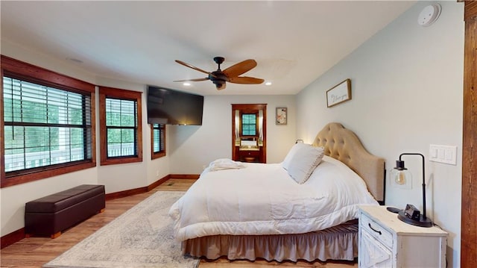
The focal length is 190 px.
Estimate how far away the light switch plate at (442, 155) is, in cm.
128.0
